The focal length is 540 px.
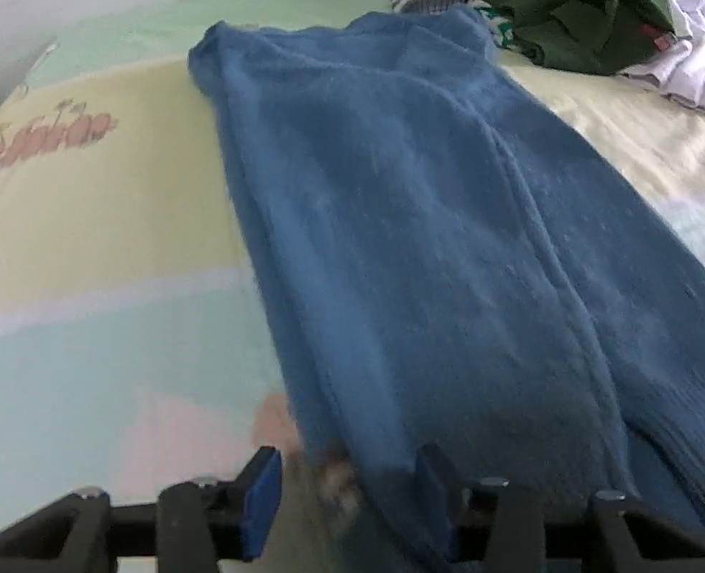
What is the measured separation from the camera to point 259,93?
0.318 metres

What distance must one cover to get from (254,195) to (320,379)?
0.364 ft

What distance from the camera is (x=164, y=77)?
40.2 centimetres

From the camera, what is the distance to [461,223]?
0.776 feet

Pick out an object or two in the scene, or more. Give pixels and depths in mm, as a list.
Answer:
- long blue fuzzy knit garment (411, 254): 224 mm

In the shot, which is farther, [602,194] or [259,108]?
[259,108]

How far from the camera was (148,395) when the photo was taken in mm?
191

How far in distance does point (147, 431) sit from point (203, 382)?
0.094 ft

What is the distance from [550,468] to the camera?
0.515 feet

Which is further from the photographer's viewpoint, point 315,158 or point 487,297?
point 315,158

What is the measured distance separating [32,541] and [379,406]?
0.124 m

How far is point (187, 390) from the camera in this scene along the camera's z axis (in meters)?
0.193

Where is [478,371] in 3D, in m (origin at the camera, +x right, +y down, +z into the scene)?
(0.045, 0.030, 0.184)

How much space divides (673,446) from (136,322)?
21.7cm

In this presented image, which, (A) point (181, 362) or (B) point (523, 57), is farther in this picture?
(B) point (523, 57)

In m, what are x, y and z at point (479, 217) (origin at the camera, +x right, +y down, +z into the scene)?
(0.058, -0.032, 0.239)

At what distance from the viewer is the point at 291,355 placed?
0.195m

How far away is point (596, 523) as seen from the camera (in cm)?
7.6
